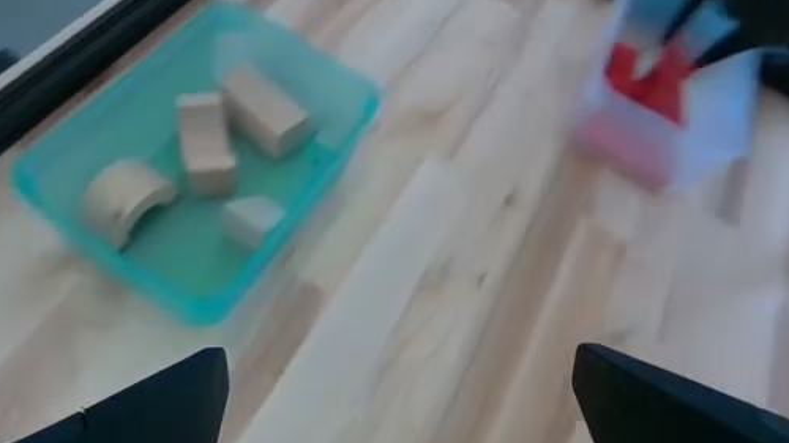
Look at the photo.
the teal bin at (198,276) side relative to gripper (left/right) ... left
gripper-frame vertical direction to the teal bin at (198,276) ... down
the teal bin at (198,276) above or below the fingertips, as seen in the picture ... above
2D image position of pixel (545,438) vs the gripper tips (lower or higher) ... lower
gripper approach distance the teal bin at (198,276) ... 20.7 centimetres
